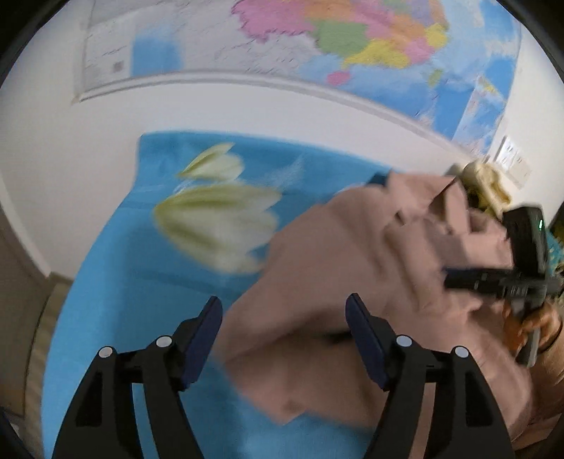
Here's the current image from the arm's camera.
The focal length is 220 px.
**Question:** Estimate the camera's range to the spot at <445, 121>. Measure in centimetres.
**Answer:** 29.0 cm

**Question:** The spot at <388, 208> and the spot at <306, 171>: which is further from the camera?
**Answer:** the spot at <306, 171>

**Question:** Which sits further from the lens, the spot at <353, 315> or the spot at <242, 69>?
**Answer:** the spot at <242, 69>

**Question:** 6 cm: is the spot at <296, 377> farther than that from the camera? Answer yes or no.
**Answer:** yes

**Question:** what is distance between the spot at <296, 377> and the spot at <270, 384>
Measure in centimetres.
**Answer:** 2.1 cm

